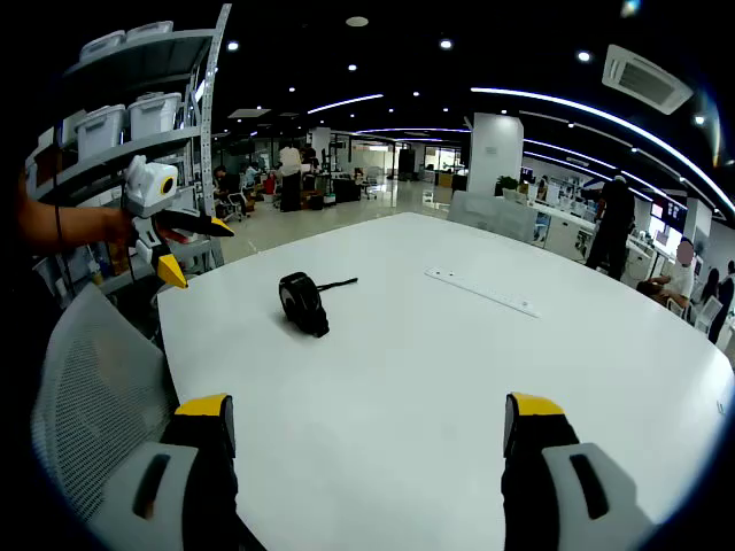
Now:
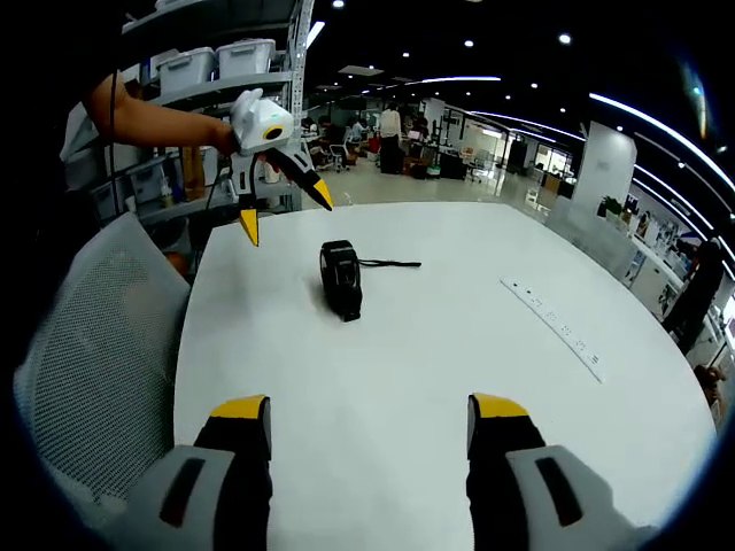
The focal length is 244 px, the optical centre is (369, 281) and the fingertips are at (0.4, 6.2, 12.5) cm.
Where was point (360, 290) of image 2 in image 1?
[323, 310]
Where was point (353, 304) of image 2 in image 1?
[321, 322]
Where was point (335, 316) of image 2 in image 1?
[308, 336]
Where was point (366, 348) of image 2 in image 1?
[340, 357]
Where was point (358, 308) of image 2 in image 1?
[327, 324]
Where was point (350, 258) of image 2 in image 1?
[310, 285]
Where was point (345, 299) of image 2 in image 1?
[314, 320]
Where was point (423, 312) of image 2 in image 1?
[375, 314]
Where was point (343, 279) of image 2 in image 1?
[311, 303]
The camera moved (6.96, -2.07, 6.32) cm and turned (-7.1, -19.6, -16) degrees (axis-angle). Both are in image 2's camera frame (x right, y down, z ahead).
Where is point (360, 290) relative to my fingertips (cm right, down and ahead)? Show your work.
Same point in image 1: (323, 310)
Lens distortion: small
Without the rotation = (323, 310) rotated by (7.1, 19.6, 16) degrees = (404, 278)
Parallax in x = 404 - 360 = 44 px
Pixels from centre = 404 - 369 = 35 px
Depth = (focal length * move right - pixels from centre * move ahead) / parallax = (244 * 6.96 - 35 * 6.32) / 44 = (1698.24 - 221.2) / 44 = 1477.04 / 44 = 33.6 cm
Right of the camera = (x - centre x) * depth / focal length = (360 - 369) * 33.6 / 244 = -1.2 cm
Down from the camera = (y - centre y) * depth / focal length = (290 - 281) * 33.6 / 244 = 1.2 cm
From the fingertips = (right, down, depth) - fingertips = (-1.2, 1.2, 33.6) - (0.4, 6.2, 12.5) = (-1.6, -5.0, 21.1) cm
Between the fingers? no
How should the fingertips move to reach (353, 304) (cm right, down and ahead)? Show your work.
Same point in image 1: (321, 322)
Lens distortion: small
Without the rotation = (321, 322) rotated by (7.1, 19.6, 16) degrees = (399, 288)
Parallax in x = 399 - 353 = 46 px
Pixels from centre = 399 - 369 = 30 px
Depth = (focal length * move right - pixels from centre * move ahead) / parallax = (244 * 6.96 - 30 * 6.32) / 46 = (1698.24 - 189.6) / 46 = 1508.64 / 46 = 32.8 cm
Right of the camera = (x - centre x) * depth / focal length = (353 - 369) * 32.8 / 244 = -2.2 cm
Down from the camera = (y - centre y) * depth / focal length = (304 - 281) * 32.8 / 244 = 3.1 cm
From the fingertips = (right, down, depth) - fingertips = (-2.2, 3.1, 32.8) - (0.4, 6.2, 12.5) = (-2.6, -3.1, 20.3) cm
Between the fingers? no
